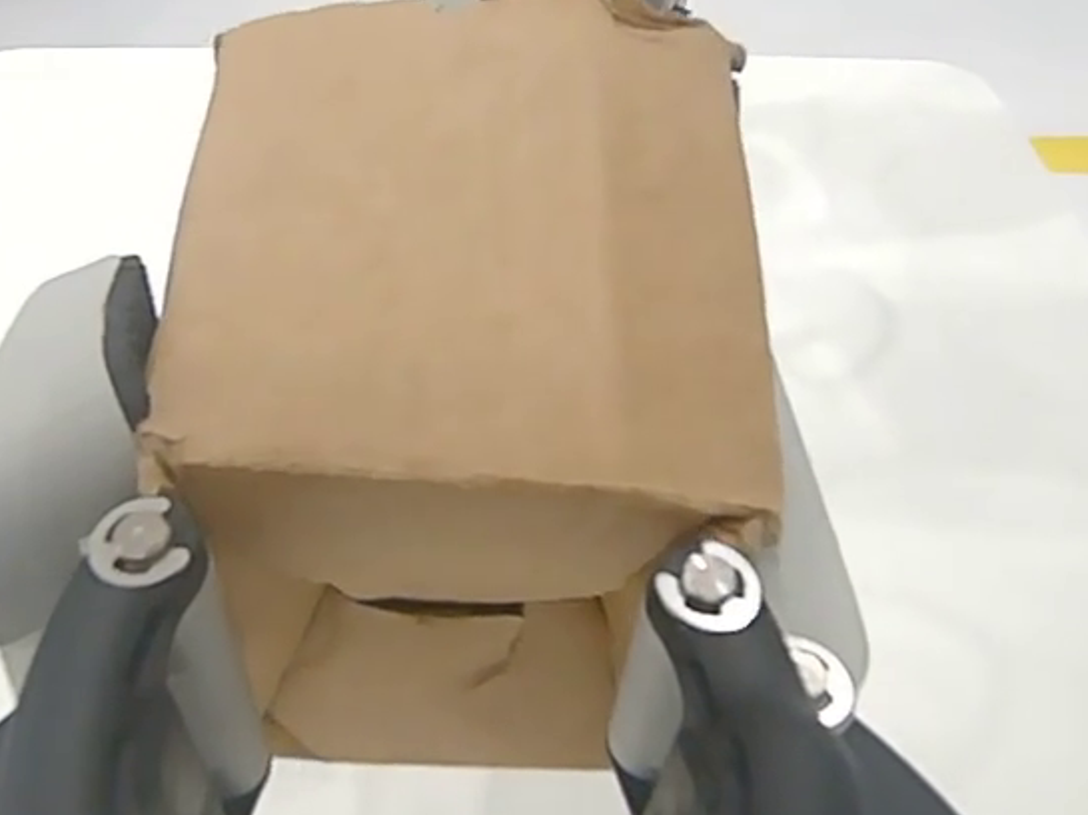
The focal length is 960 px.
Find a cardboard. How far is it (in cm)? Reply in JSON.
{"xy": [466, 360], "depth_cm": 10.1}
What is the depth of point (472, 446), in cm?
9.7
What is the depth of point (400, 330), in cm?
10.3
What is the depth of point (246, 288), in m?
0.106
